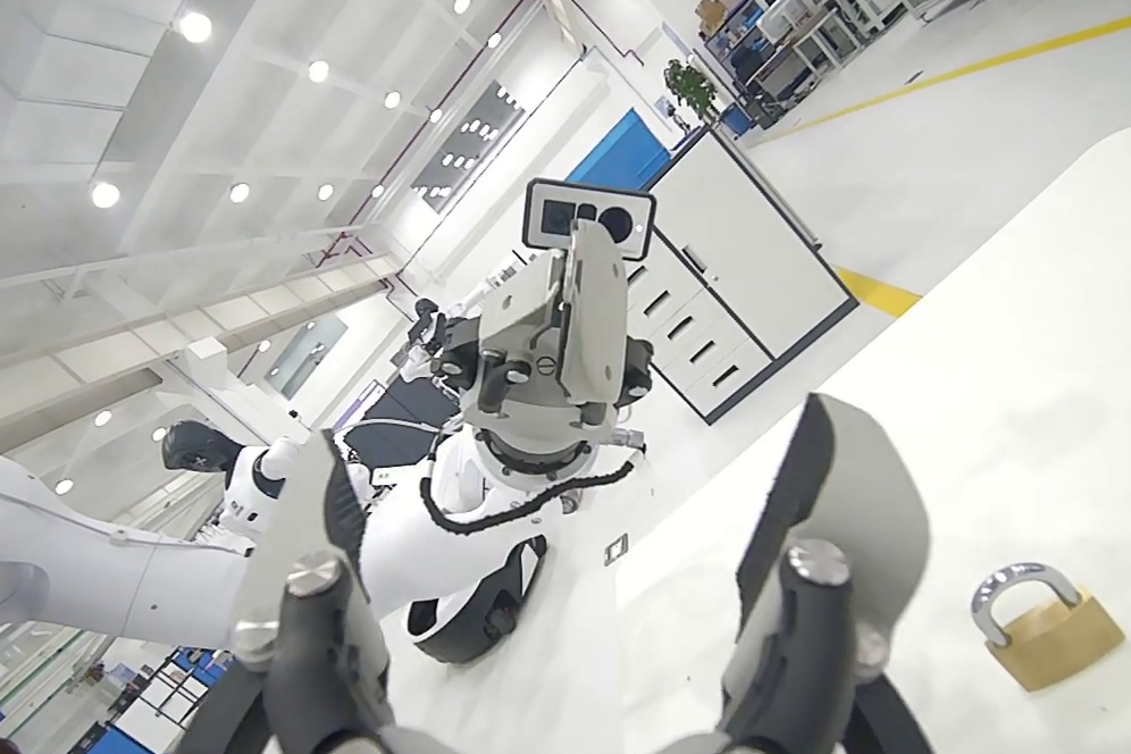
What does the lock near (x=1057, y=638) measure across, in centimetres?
Just about 4.2 centimetres.
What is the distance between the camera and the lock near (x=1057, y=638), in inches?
I'd say 8.1 inches.
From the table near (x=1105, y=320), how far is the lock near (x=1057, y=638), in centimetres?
About 22.2 centimetres apart.
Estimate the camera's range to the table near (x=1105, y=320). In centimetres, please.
Approximately 31.0 centimetres.
